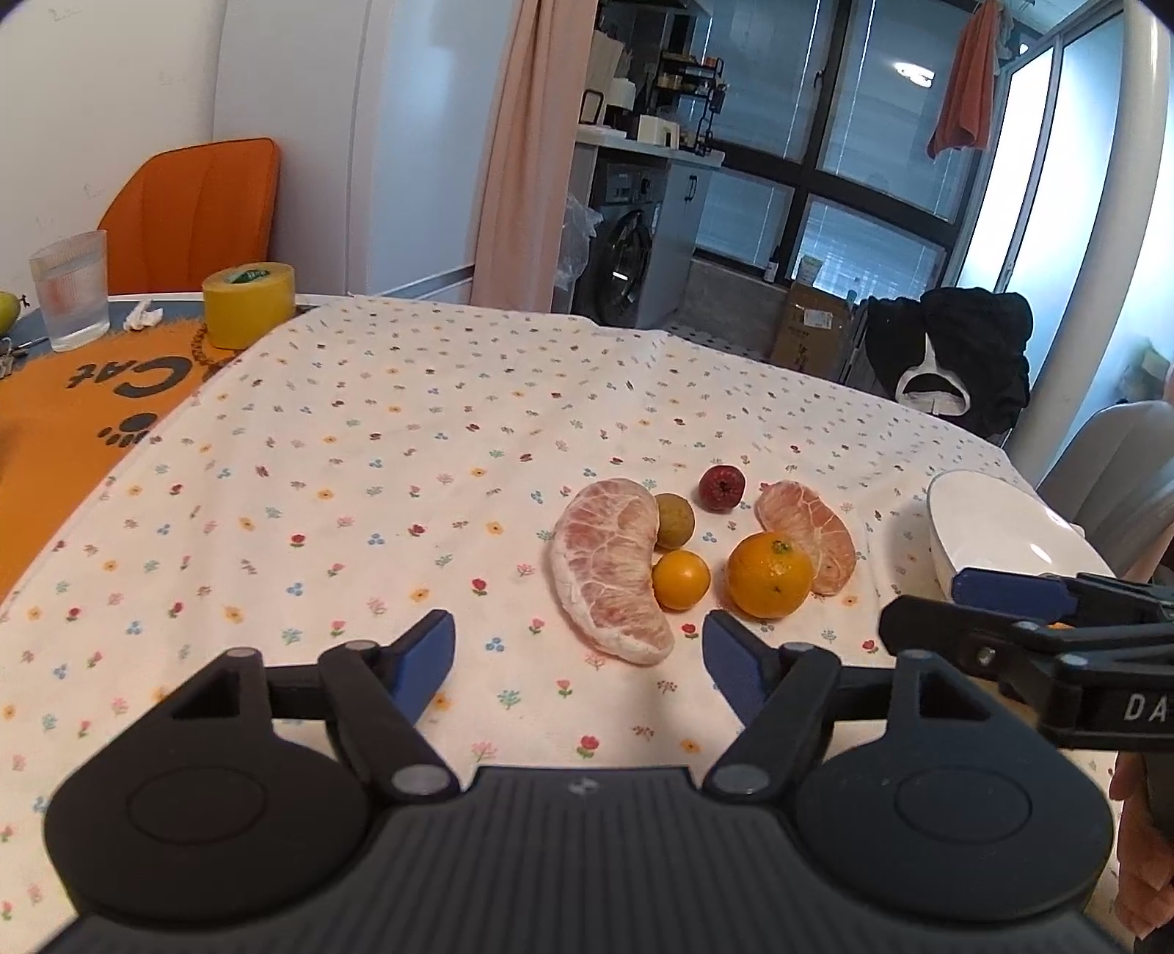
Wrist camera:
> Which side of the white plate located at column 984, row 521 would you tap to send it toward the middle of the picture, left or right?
Right.
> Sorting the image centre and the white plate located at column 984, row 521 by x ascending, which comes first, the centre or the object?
The centre.
